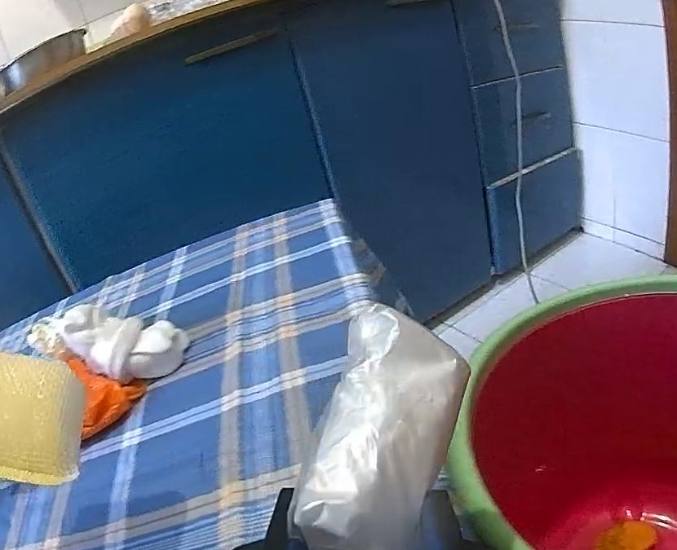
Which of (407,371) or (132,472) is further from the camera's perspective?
(132,472)

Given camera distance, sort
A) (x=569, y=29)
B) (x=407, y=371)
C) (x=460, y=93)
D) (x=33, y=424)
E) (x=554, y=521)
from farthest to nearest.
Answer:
1. (x=569, y=29)
2. (x=460, y=93)
3. (x=554, y=521)
4. (x=33, y=424)
5. (x=407, y=371)

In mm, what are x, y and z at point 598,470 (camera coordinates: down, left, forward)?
(165, -231, 375)

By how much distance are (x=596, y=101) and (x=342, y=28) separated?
0.748 metres

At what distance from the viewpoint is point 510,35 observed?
1021 mm

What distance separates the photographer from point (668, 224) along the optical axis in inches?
42.94

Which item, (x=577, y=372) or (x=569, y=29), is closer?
(x=577, y=372)

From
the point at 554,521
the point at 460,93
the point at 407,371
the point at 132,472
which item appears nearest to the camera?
the point at 407,371

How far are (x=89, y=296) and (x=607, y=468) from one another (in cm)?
53.9

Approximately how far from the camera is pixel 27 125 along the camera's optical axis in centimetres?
58.8

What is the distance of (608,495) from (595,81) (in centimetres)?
112.0

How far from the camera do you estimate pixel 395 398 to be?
0.110 meters

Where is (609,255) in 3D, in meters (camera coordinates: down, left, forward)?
(-0.083, -0.751, 1.259)

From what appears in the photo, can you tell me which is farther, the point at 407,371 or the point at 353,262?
the point at 353,262

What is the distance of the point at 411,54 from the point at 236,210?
45.3cm

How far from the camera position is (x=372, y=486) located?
0.314ft

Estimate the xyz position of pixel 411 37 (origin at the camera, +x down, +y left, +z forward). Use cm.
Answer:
(-46.9, -13.2, 89.0)

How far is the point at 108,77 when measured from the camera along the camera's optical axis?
63.5cm

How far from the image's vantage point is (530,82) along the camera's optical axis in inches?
43.37

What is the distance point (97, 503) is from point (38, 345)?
158mm

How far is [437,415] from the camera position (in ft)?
0.367

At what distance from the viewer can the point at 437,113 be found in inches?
38.62

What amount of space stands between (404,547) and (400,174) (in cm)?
92.5
